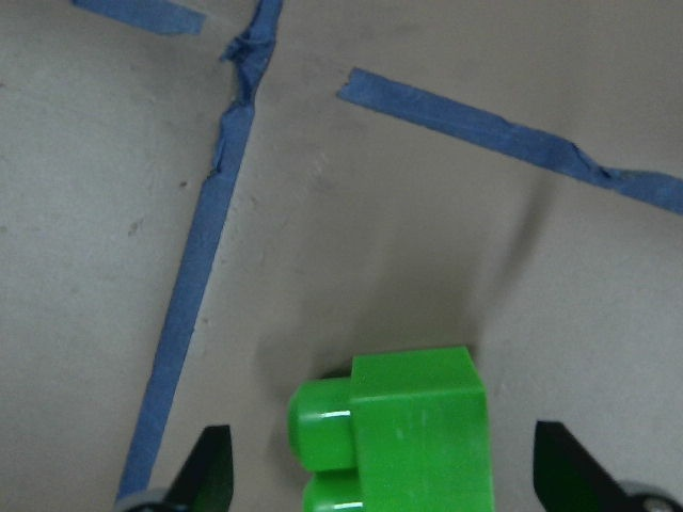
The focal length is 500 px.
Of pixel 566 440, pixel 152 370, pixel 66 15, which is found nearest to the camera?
pixel 566 440

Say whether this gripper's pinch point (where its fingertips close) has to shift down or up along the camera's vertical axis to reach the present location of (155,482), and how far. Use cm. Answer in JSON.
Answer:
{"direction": "down", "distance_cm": 2.6}

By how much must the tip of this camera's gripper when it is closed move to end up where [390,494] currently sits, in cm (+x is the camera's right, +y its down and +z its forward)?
(0.1, 1.0, -1.9)

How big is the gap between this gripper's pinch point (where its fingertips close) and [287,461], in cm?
4.0

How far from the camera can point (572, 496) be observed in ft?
0.395

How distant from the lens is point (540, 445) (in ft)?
0.461

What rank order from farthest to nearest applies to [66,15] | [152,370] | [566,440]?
[152,370] → [66,15] → [566,440]

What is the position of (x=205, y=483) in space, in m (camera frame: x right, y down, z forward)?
(-0.033, 0.055, 0.119)

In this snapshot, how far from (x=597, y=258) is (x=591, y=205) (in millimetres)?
17

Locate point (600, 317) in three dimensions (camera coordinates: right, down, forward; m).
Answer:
(0.083, 0.020, 0.161)

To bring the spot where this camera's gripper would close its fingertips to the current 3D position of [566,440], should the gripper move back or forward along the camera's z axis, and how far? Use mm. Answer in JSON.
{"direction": "back", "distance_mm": 29}

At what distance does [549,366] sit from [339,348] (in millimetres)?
70

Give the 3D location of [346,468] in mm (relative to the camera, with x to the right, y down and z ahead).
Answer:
(1, 63, 147)

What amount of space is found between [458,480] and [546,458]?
0.025 meters

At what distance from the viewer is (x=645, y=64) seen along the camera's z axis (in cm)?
14.5

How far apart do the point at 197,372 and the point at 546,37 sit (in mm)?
155

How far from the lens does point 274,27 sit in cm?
14.9

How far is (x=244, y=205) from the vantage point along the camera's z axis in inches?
6.31

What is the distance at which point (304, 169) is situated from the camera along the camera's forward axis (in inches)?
6.18

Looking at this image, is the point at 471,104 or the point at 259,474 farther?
the point at 259,474

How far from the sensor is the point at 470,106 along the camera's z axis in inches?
5.92

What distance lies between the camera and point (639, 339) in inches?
6.38

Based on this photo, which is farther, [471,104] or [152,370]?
[152,370]

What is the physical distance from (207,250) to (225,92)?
51 millimetres

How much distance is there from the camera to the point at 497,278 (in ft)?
0.527

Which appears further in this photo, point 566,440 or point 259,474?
point 259,474

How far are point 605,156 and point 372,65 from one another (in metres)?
0.076
